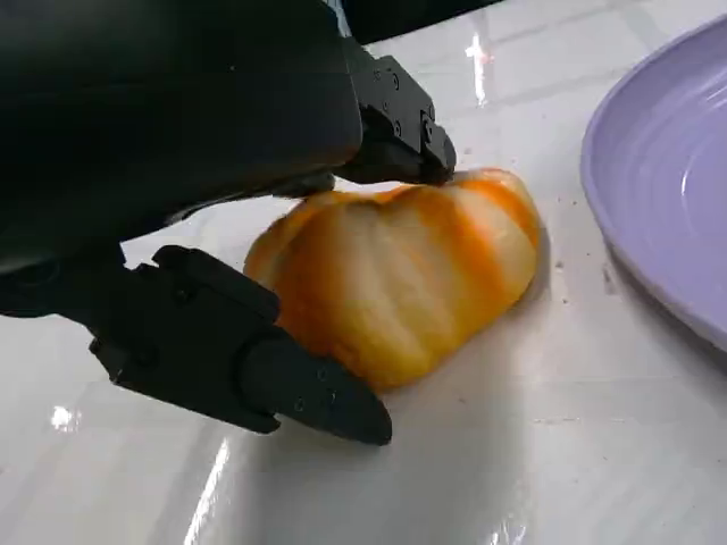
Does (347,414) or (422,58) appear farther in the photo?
(422,58)

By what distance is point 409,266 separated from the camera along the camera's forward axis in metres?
0.131

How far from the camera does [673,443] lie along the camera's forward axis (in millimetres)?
104

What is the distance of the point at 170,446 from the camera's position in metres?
0.161

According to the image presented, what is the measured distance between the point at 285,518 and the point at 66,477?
102mm

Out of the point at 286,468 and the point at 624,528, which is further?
the point at 286,468

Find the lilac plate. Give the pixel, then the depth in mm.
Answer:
(670, 204), 145 mm

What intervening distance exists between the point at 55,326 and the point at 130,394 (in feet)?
0.354

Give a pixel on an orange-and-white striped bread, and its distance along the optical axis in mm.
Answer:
(398,274), 130 mm

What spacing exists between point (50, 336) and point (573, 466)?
0.271 meters

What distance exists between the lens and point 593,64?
245 mm

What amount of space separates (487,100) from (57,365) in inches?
10.79

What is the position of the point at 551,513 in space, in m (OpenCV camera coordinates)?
(0.042, 0.056, 0.103)

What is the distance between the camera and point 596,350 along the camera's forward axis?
12.8cm

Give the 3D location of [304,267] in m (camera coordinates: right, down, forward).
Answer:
(-0.019, -0.002, 0.129)

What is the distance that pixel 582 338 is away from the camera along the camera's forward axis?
5.19 inches

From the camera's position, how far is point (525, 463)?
0.113 m

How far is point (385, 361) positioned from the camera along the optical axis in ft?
0.419
